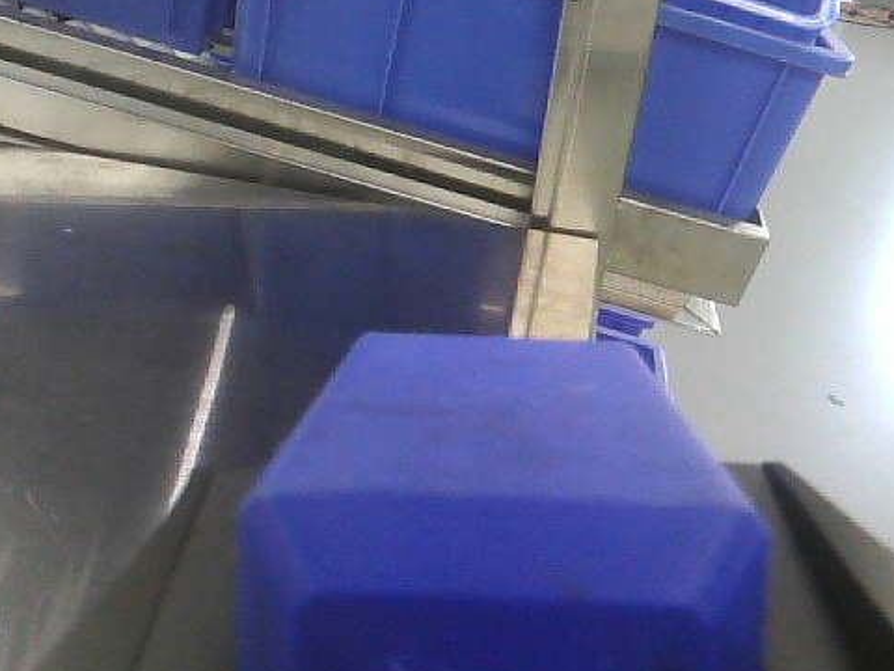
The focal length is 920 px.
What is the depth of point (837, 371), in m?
2.059
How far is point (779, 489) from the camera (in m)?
0.102
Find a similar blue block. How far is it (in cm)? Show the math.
Pixel: (494, 526)
Edges: (241, 545), (768, 545)
Size in the image = 768 - 241 = 527 px
Actual size ≈ 4.2 cm
Depth = focal length * actual size / size in the image = 920 * 4.2 / 527 = 7.3 cm
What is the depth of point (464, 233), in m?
0.678
